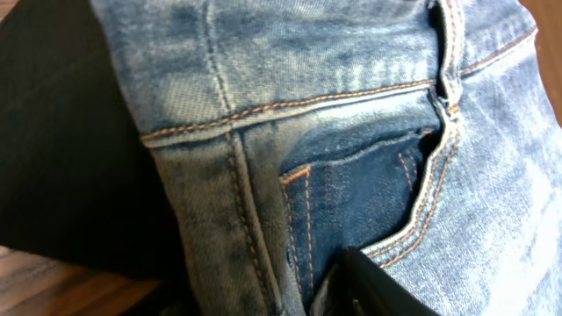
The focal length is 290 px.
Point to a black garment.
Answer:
(61,140)

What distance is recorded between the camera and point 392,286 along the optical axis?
0.211ft

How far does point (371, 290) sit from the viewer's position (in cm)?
6.6

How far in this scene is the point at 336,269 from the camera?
0.267ft

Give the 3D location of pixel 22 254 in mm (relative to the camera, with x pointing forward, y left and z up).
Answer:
(85, 77, -29)

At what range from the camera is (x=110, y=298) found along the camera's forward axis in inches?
3.72

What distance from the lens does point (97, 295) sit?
0.305 feet

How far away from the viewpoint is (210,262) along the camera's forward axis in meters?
0.06

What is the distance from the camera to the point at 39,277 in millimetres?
87

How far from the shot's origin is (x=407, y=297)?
60 millimetres
